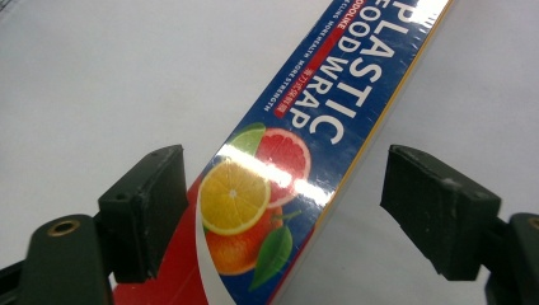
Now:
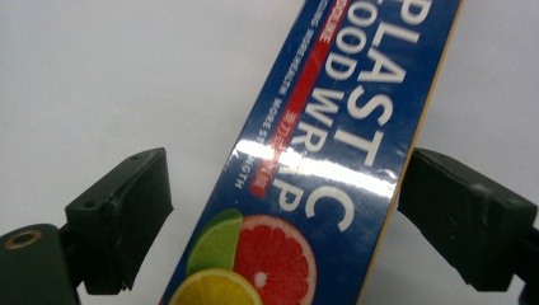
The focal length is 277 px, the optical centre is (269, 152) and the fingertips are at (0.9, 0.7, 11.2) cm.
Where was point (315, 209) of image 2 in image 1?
[316, 128]
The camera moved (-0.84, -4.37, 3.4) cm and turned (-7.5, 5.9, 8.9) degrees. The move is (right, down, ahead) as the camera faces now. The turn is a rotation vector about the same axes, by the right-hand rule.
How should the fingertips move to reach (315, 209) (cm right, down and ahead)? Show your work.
Same point in image 1: (316, 128)
Lens distortion: small
Corrected for the turn = (316, 128) rotated by (7.5, -5.9, -8.9) degrees = (281, 87)
Parallax in y = 87 - 209 = -122 px
Pixels from centre = 87 - 152 = -65 px
Depth = (focal length × move down - pixels from centre × move ahead) / parallax = (277 × (-4.37) - (-65) × 3.4) / (-122) = (-1210.49 - (-221)) / (-122) = -989.49 / (-122) = 8.1 cm
Right of the camera = (x - centre x) × depth / focal length = (315 - 269) × 8.1 / 277 = 1.3 cm
Down from the camera = (y - centre y) × depth / focal length = (209 - 152) × 8.1 / 277 = 1.7 cm
Offset = (right, down, depth) - fingertips = (1.3, 1.7, 8.1) - (0.9, 0.7, 11.2) = (0.4, 1.0, -3.1) cm
Would closing now pinch that exact spot? maybe
